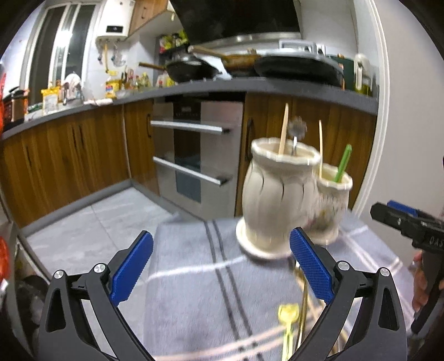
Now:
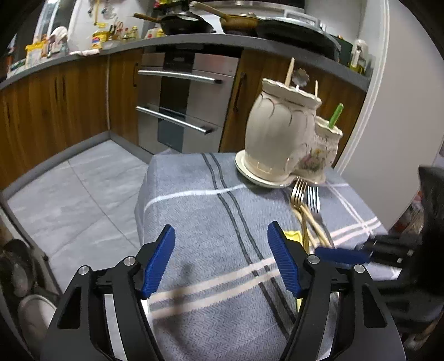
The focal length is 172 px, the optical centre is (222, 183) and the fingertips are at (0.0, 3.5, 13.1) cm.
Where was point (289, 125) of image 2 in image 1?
[281, 199]
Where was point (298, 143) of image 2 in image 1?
[295, 215]
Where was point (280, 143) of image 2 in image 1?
[274, 217]
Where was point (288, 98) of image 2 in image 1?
[278, 167]
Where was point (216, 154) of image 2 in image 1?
[220, 223]
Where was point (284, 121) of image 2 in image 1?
[275, 196]
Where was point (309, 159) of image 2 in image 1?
[315, 221]
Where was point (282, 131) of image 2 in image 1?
[275, 206]
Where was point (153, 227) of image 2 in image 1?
[151, 302]
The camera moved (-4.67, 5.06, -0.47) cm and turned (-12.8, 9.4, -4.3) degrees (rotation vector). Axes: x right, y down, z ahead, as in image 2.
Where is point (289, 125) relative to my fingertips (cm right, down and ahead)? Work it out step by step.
Match in image 1: (281, 199)
Lens distortion: too large to triangulate
Estimated depth: about 18.6 cm
Right of the camera: about 8.0 cm
Down from the camera: about -7.0 cm
Offset = (right, down, depth) - fingertips = (8.0, -7.0, 18.6) - (0.0, 3.5, 13.1) = (8.0, -10.5, 5.5) cm
Is that point where the fingertips would close? no
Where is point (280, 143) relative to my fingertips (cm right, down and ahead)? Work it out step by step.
Match in image 1: (274, 217)
Lens distortion: small
Without the rotation = (274, 217) rotated by (12.8, -9.4, 4.3) degrees = (242, 180)
Shift in x = 242 - 280 = -38 px
Pixels from centre = 242 - 222 = 20 px
Depth = (focal length * move right - pixels from centre * move ahead) / shift = (172 * (-4.67) - 20 * (-0.47)) / (-38) = (-803.24 - (-9.4)) / (-38) = -793.84 / (-38) = 20.9 cm
Right of the camera: about 7.5 cm
Down from the camera: about -5.2 cm
Offset = (right, down, depth) - fingertips = (7.5, -5.2, 20.9) - (0.0, 3.5, 13.1) = (7.5, -8.7, 7.8) cm
Is that point where the fingertips would close? no
